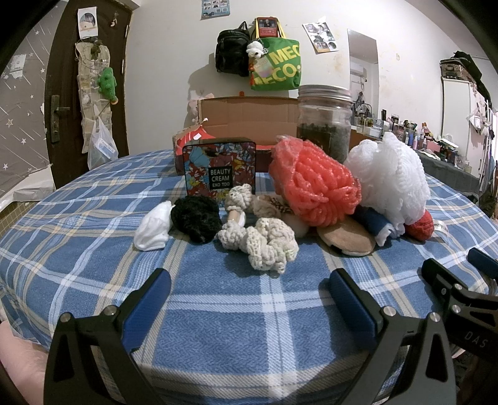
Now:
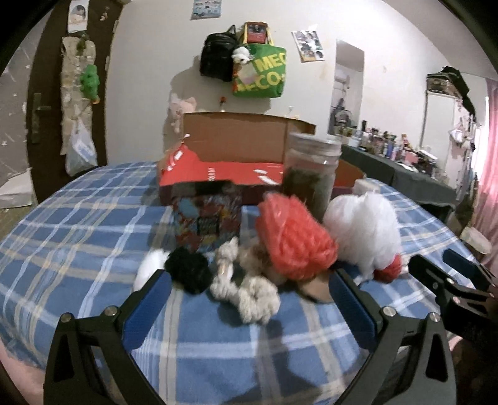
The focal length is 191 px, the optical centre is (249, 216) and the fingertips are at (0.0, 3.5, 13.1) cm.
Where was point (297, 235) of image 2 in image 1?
[314, 166]
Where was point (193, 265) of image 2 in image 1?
[198, 207]
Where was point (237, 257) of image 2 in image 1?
[249, 203]
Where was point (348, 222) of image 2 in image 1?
[368, 163]
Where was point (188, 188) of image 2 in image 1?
[200, 140]
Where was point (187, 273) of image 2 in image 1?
[192, 217]
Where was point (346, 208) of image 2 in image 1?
[365, 149]
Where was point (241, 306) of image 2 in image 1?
[250, 245]
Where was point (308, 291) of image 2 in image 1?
[332, 240]
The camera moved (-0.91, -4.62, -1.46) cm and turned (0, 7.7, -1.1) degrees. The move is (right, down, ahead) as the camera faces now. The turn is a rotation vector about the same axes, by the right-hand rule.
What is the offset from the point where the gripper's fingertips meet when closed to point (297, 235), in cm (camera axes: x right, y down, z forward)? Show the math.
Same point in image 1: (314, 166)
Lens distortion: small
With the camera's turn undone = (314, 166) rotated by (0, -7.7, 1.1) degrees = (287, 169)
Disparity in y = 169 - 235 = -66 px
Pixels from centre = 169 - 216 = -47 px
Depth = (focal length * move down - pixels from centre * move ahead) / disparity = (191 * (-4.62) - (-47) * (-1.46)) / (-66) = (-882.42 - 68.62) / (-66) = -951.04 / (-66) = 14.4 cm
Right of the camera ~ 3.8 cm
Down from the camera ~ 1.4 cm
Offset = (right, down, depth) - fingertips = (3.8, 1.4, 14.4) - (0.0, 3.5, 13.1) = (3.8, -2.1, 1.3) cm
Would closing now pinch that exact spot? no
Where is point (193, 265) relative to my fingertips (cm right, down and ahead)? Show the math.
Same point in image 1: (198, 207)
Lens distortion: small
With the camera's turn undone = (198, 207) rotated by (0, -7.7, 1.1) degrees = (169, 205)
Disparity in y = 205 - 265 = -60 px
Pixels from centre = 205 - 216 = -11 px
Depth = (focal length * move down - pixels from centre * move ahead) / disparity = (191 * (-4.62) - (-11) * (-1.46)) / (-60) = (-882.42 - 16.06) / (-60) = -898.48 / (-60) = 15.0 cm
Right of the camera ~ -4.6 cm
Down from the camera ~ 4.1 cm
Offset = (right, down, depth) - fingertips = (-4.6, 4.1, 15.0) - (0.0, 3.5, 13.1) = (-4.6, 0.6, 1.9) cm
Would closing now pinch that exact spot? no
